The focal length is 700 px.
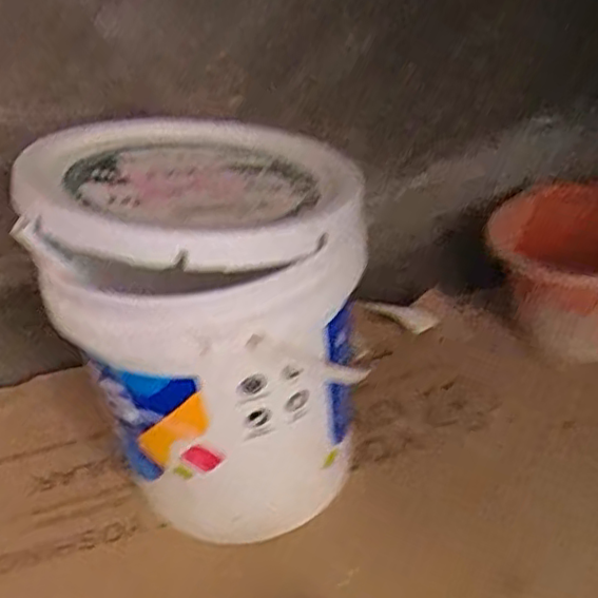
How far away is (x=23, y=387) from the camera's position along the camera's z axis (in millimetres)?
995

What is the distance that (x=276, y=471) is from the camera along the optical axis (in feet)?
2.441

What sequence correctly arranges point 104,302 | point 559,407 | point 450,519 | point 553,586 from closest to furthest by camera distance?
1. point 104,302
2. point 553,586
3. point 450,519
4. point 559,407

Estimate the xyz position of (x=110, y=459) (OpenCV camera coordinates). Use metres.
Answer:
(-0.232, 0.197, 0.851)

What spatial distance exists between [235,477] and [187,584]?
12.0 cm

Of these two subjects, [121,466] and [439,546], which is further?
[121,466]

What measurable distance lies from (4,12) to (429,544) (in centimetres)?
74.9

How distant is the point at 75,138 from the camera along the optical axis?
0.683m

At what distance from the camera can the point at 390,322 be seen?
0.969m

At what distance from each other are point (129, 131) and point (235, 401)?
329mm

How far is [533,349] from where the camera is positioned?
96.8 cm

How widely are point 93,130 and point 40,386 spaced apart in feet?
1.435

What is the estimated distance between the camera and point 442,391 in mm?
873

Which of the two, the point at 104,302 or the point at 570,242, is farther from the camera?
the point at 570,242

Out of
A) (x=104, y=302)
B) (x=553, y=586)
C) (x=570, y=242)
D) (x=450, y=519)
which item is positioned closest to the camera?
(x=104, y=302)

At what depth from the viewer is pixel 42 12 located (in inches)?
30.94

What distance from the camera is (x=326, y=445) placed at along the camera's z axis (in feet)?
2.341

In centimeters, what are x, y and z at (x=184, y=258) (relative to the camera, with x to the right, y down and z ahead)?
(-8.5, -3.0, 51.4)

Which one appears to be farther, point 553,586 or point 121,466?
point 121,466

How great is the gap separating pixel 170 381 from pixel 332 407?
0.565 ft

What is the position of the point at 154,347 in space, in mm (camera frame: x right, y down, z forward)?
(-119, 40, 568)

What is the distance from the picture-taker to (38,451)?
89.5 cm

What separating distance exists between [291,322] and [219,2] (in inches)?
16.69
